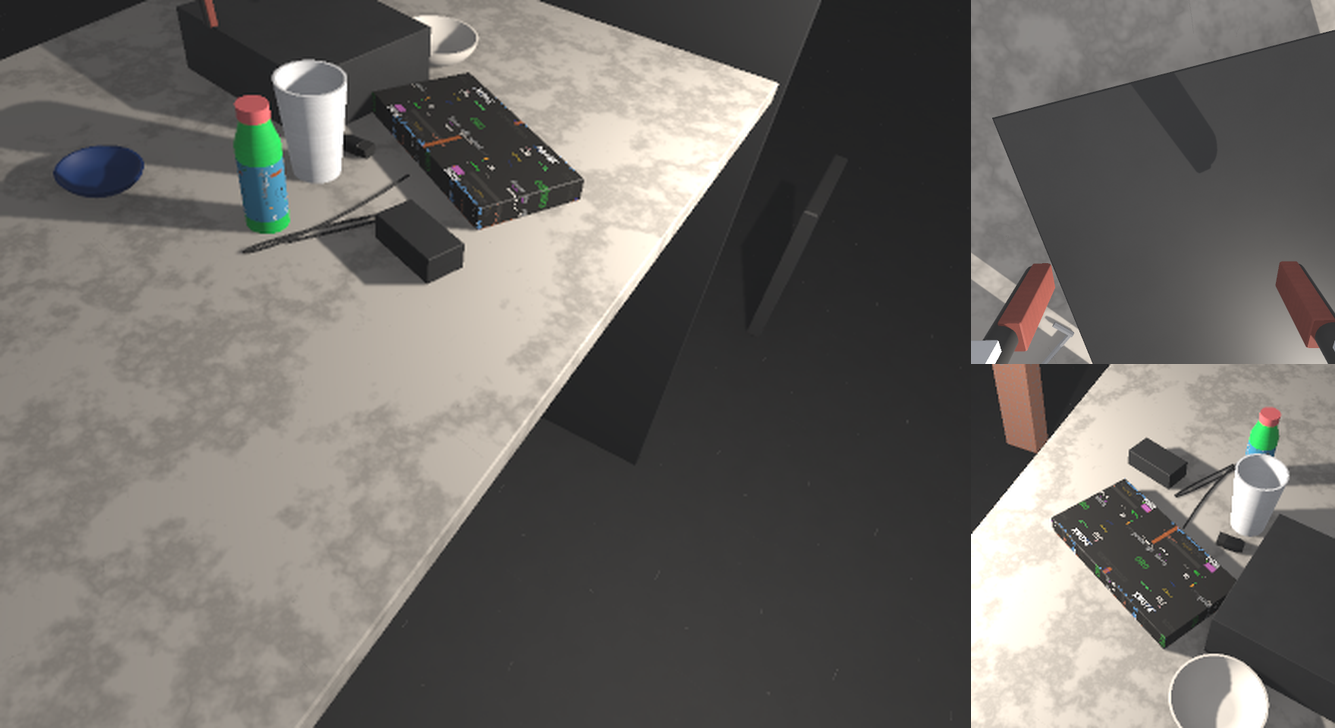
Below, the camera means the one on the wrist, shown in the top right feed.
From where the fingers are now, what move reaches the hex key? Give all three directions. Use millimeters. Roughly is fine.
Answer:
83 mm left, 122 mm down and 63 mm forward
